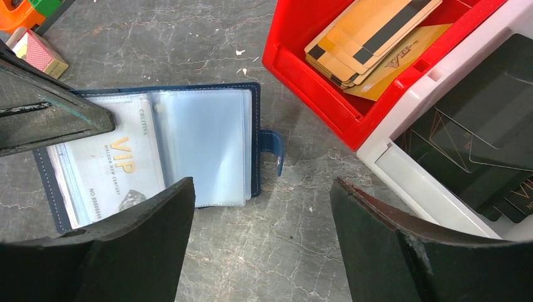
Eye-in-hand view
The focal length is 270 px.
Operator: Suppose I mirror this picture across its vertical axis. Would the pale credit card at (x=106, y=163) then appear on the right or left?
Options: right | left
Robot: right
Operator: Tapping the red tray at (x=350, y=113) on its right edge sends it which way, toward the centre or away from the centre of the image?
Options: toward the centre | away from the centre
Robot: toward the centre
